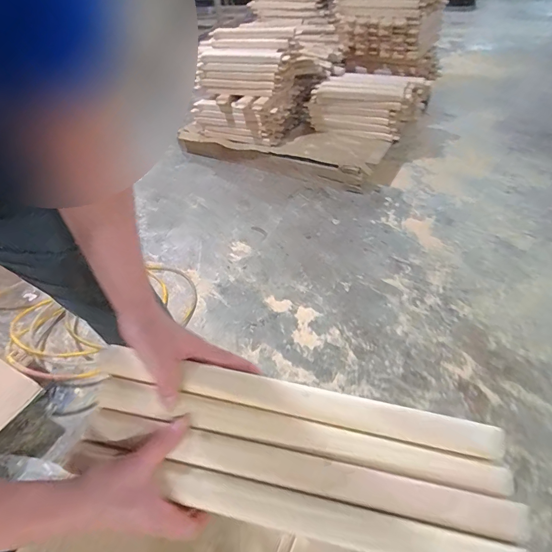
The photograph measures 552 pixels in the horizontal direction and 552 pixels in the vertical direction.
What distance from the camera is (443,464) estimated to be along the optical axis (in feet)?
1.225

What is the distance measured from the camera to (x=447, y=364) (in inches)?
37.23

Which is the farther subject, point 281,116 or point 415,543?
point 281,116

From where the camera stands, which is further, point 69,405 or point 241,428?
point 69,405

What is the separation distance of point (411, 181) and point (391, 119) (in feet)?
0.916

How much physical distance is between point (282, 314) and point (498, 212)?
2.893ft

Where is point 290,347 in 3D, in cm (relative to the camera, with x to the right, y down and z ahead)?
(4.0, 19.1, 102.0)

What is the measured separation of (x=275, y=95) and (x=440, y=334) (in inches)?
44.34

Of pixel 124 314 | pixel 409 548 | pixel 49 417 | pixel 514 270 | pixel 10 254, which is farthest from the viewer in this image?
pixel 514 270

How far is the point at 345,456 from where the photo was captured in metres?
0.371

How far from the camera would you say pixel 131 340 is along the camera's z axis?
40.3 cm

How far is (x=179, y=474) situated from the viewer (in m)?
0.356

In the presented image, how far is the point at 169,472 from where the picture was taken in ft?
1.167

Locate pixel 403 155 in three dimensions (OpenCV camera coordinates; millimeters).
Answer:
(612, -581, 1774)

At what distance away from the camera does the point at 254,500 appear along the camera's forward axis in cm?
34.8

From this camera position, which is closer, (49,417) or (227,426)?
(227,426)

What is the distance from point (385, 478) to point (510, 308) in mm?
877

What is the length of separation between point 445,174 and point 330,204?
0.526 m

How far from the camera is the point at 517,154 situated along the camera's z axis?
1.644 m

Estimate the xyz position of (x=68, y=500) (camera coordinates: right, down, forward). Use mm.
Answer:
(-169, 182, 315)

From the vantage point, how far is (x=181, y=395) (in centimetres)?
38.9

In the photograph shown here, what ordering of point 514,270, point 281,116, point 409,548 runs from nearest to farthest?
point 409,548 < point 514,270 < point 281,116

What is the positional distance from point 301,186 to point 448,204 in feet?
1.921
